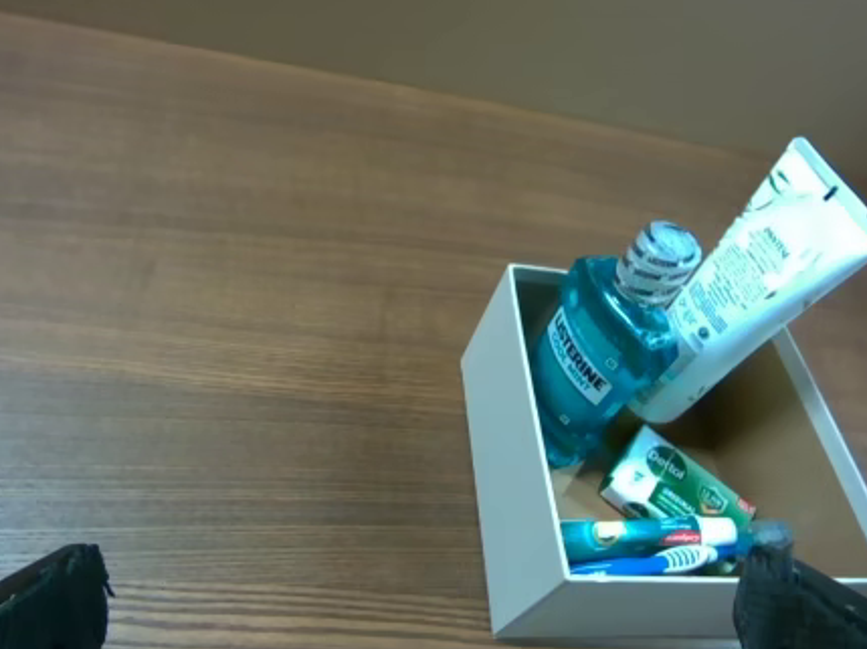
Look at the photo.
> how far left or right do the fingers have to go to be in line with the toothpaste tube located at (803,239)
right: 18.9 cm
> The bottle located at (607,350), left or right of the fingertips, and how much?
right: 9.6 cm
